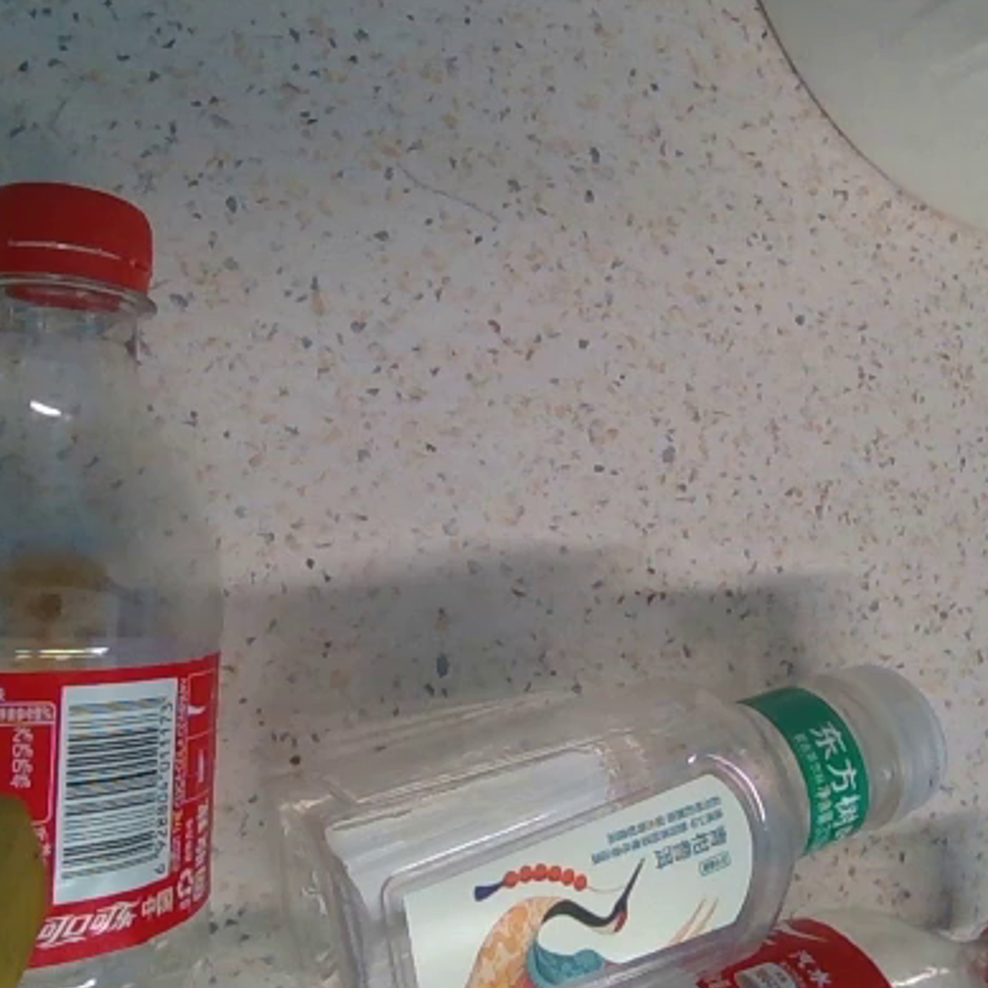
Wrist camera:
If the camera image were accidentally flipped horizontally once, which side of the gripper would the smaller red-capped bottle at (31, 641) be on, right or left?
Right.
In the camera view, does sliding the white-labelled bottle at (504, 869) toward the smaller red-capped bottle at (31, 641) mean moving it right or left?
Left.
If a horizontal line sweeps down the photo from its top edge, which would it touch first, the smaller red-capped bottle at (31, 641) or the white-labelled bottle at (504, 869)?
The smaller red-capped bottle.
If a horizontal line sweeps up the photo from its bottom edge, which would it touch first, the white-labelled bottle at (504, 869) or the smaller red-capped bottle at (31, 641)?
The white-labelled bottle.
